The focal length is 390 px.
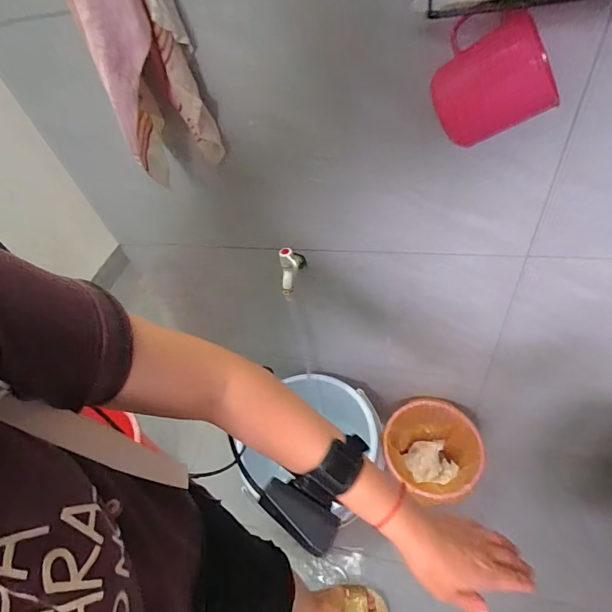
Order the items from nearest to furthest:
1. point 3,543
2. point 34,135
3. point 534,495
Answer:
point 3,543 → point 34,135 → point 534,495

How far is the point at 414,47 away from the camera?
0.43 m

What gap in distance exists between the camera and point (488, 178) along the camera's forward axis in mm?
559

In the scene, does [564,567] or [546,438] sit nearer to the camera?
[564,567]

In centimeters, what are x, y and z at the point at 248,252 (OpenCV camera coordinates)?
(-11.3, -10.6, 77.2)

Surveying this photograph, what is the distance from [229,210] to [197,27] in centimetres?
29.1

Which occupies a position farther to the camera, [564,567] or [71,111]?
[564,567]

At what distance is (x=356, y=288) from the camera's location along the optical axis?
30.79 inches

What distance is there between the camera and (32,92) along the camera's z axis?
0.61m

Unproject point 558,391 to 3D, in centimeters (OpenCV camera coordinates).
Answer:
(56.6, 19.1, 87.8)

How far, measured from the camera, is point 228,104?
55.1cm

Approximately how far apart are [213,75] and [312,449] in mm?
481

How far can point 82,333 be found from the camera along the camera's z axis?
25.0 cm

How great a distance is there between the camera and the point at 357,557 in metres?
1.05

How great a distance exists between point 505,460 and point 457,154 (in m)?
0.95

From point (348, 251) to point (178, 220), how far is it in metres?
0.33

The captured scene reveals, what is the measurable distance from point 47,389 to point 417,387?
924 mm

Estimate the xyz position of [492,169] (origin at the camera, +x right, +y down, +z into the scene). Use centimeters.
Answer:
(26.1, -19.0, 54.7)

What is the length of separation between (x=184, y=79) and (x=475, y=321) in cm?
66.5

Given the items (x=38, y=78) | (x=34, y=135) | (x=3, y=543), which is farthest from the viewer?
(x=34, y=135)

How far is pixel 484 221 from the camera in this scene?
1.992 feet

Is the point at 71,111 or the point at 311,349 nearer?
the point at 71,111

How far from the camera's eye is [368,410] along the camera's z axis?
992mm
